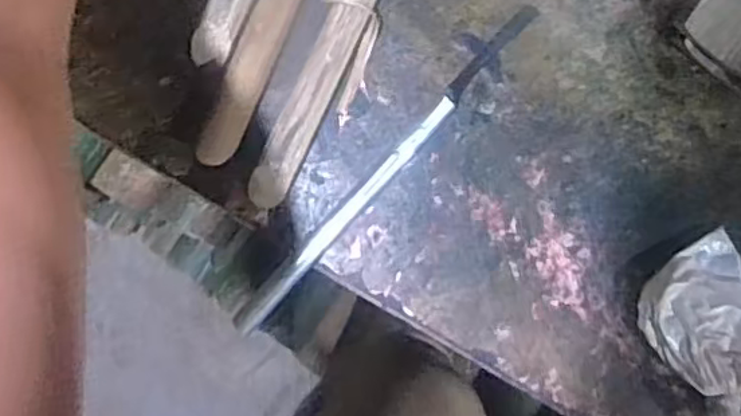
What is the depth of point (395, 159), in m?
0.424
